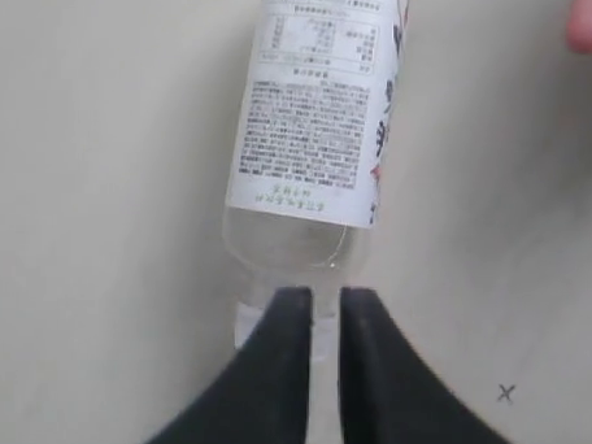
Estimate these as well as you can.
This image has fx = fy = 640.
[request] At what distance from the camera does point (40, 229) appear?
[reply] 0.33 metres
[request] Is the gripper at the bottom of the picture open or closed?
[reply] The gripper is nearly closed, with only a narrow gap between its fingers.
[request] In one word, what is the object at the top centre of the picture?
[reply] Bottle
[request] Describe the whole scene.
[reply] A clear bottle with a white printed label lies on a plain, pale surface, its neck end pointing towards the dark gripper fingers at the bottom of the picture. A small dark X is marked on the surface at the lower right. Part of a blurry pinkish-red object shows at the top right edge.
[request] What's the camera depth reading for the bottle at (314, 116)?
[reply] 0.24 metres
